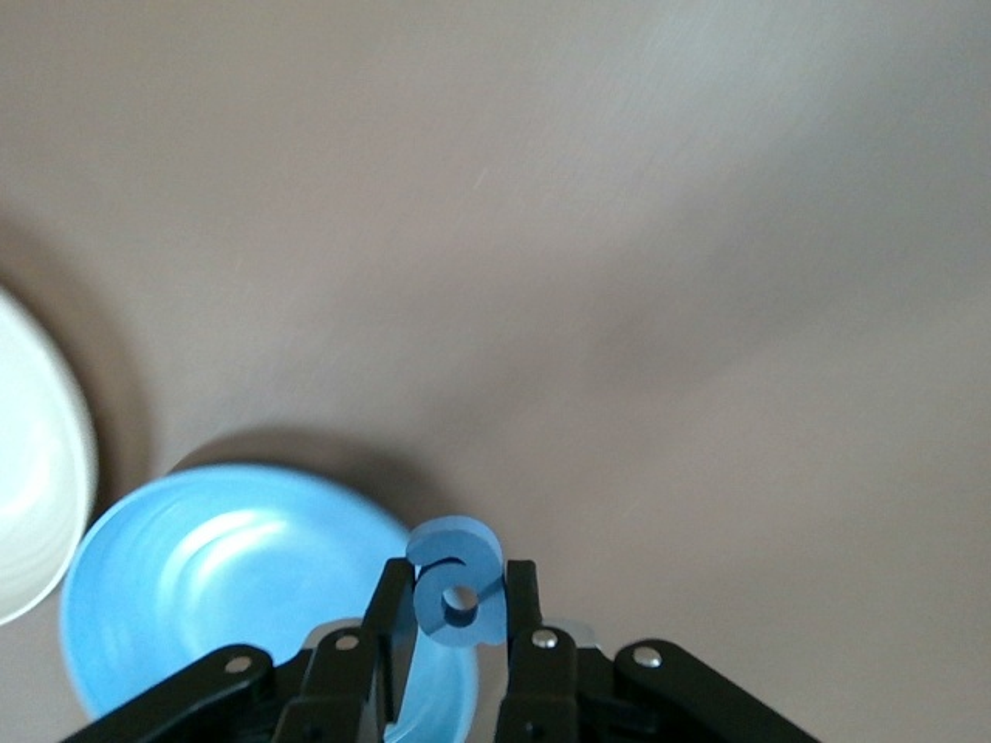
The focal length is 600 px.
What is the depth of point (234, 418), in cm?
27.6
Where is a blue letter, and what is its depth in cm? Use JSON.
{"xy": [457, 582], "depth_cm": 14.9}
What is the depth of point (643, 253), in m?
0.24
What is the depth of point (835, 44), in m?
0.21
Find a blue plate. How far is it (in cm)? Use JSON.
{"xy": [216, 604], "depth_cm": 30.0}
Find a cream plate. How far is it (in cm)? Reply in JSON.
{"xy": [33, 465], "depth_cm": 29.0}
